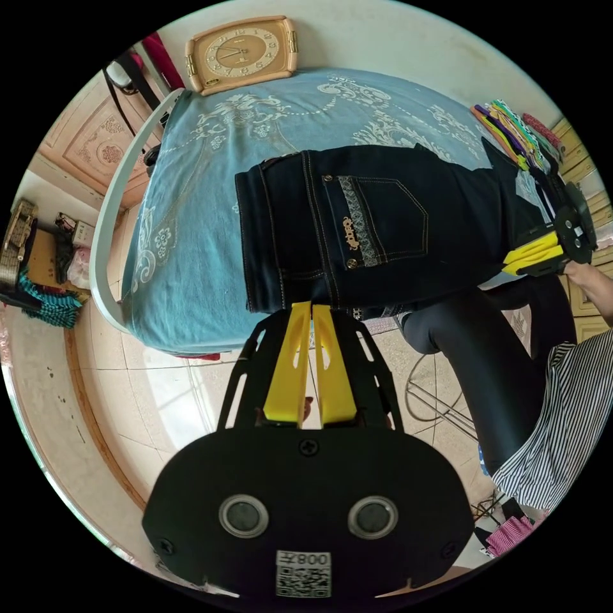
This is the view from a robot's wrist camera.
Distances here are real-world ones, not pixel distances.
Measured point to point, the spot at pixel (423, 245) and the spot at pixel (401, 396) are 1.11 m apart.
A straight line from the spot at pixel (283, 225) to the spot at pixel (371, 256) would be 0.15 m long.
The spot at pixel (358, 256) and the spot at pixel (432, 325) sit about 0.30 m from each other.
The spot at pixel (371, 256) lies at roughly 0.27 m from the camera.
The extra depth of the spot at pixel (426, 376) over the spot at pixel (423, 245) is 0.79 m.
